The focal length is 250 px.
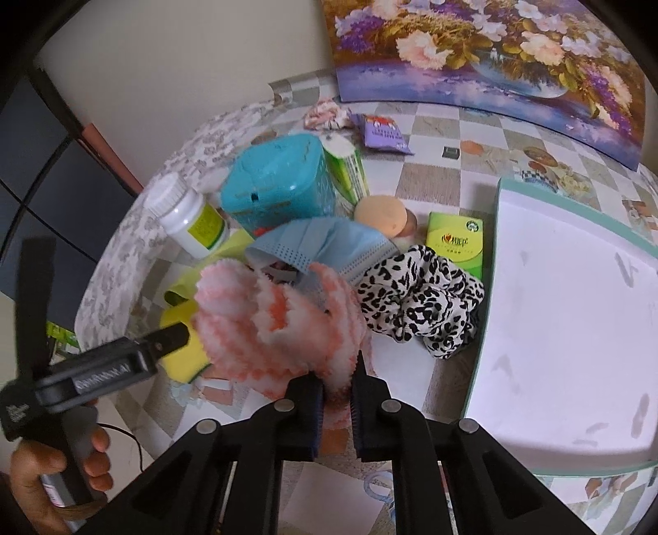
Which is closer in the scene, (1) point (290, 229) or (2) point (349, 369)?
(2) point (349, 369)

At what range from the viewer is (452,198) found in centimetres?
21.8

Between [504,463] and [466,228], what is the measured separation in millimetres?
173

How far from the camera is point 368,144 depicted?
0.790ft

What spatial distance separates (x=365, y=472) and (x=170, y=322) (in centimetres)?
21.1

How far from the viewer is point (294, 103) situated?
417 millimetres

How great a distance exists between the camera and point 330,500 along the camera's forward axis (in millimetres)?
138

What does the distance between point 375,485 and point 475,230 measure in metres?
0.206

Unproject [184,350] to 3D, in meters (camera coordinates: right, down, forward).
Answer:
(-0.130, 0.053, 0.188)

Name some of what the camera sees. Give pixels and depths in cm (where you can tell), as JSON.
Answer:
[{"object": "white tray", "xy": [576, 329]}, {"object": "checkered tablecloth", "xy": [427, 181], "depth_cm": 23.5}, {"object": "teal box", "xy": [279, 181], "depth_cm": 16.2}, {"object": "blue face mask", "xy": [324, 246], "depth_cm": 16.4}, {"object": "leopard-print scrunchie", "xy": [419, 300], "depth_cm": 13.5}, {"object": "fluffy pink-and-white cloth", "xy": [284, 324]}]

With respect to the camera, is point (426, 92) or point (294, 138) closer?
point (294, 138)

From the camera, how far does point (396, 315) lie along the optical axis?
13.9 cm

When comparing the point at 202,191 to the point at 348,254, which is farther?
the point at 202,191

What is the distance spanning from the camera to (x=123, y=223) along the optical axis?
438 mm

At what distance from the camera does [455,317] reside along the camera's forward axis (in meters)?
0.144

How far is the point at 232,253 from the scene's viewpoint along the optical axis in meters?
0.253

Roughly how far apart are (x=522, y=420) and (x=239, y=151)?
0.519m

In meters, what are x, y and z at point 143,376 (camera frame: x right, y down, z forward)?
(-0.095, 0.044, 0.095)
